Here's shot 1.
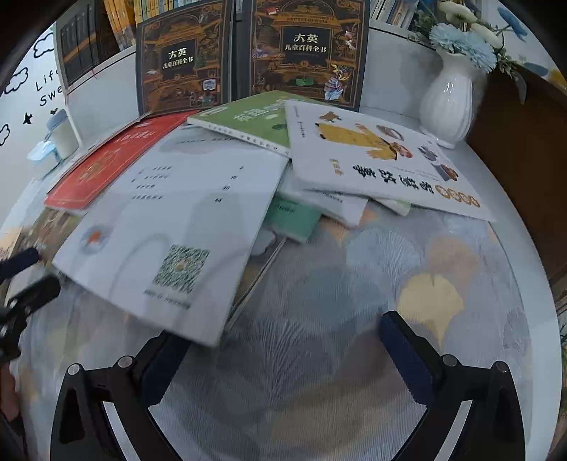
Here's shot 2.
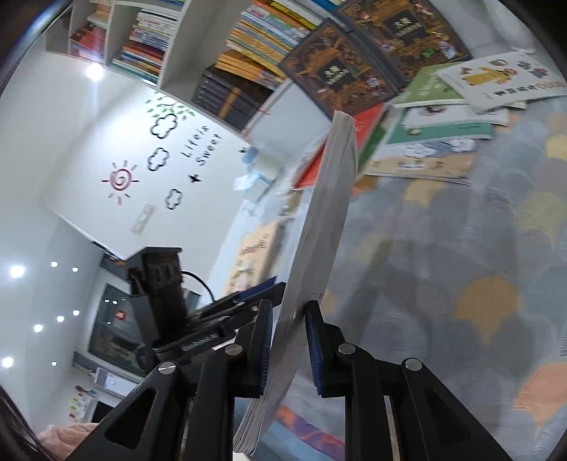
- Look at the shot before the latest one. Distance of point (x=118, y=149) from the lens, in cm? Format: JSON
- {"answer_cm": 21.3}
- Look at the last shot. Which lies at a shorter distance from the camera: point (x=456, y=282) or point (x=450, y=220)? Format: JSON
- {"answer": "point (x=456, y=282)"}
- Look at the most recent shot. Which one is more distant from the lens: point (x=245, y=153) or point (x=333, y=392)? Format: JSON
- {"answer": "point (x=245, y=153)"}
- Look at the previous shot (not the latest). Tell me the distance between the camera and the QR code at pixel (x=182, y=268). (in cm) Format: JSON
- {"answer_cm": 10.4}
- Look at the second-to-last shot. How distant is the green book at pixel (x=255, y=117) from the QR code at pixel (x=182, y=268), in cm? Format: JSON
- {"answer_cm": 17.5}
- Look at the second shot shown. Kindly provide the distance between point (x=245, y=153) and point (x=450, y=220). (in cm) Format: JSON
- {"answer_cm": 65.8}
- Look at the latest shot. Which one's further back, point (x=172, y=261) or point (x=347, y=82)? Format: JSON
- {"answer": "point (x=347, y=82)"}
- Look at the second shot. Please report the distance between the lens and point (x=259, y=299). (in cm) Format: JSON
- {"answer_cm": 19.3}
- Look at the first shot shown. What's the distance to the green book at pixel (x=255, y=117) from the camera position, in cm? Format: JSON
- {"answer_cm": 19.5}
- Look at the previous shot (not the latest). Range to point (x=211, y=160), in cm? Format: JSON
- {"answer_cm": 16.4}
